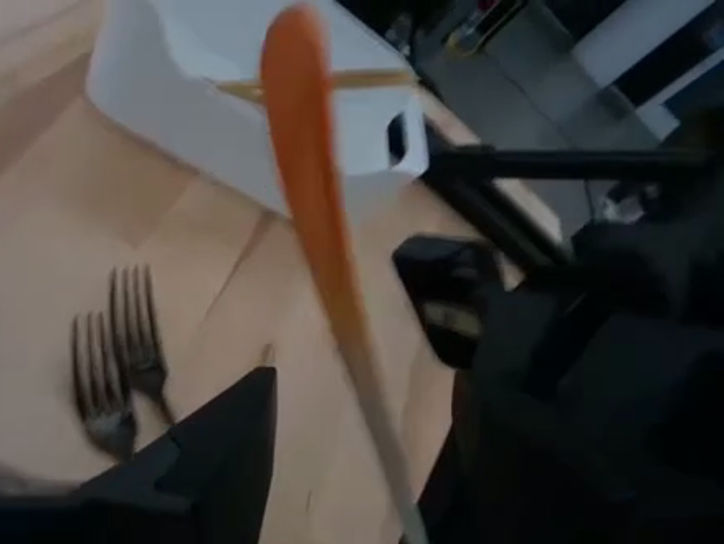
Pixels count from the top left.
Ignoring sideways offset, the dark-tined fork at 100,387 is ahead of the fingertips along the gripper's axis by 9 cm.
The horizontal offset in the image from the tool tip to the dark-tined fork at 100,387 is 10 cm left.
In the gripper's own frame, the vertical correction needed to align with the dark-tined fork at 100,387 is 5 cm down.
